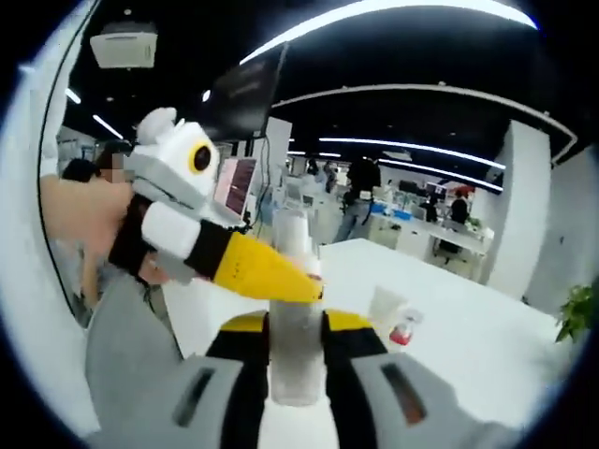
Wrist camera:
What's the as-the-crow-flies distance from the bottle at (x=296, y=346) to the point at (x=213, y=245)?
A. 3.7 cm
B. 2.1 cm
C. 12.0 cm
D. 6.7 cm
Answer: D
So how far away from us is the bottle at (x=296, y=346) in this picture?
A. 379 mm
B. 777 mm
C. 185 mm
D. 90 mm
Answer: D
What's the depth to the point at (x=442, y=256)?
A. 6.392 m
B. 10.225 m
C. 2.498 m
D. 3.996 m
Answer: C
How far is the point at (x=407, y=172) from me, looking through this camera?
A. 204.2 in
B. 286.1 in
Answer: A
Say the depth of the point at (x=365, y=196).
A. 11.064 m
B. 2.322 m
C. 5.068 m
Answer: B
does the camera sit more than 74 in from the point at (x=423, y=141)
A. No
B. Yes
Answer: B
